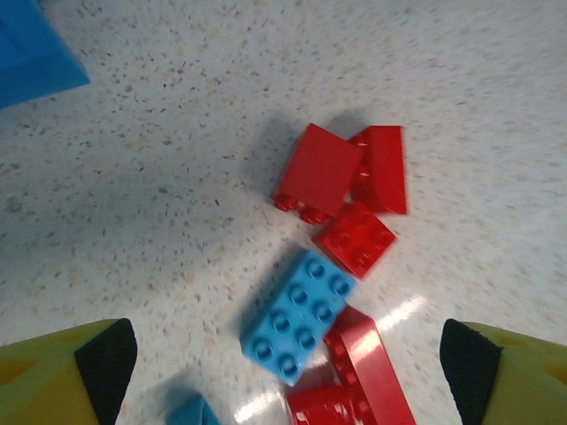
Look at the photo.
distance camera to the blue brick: 17.6 cm
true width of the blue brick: 3.5 cm
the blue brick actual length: 6.2 cm
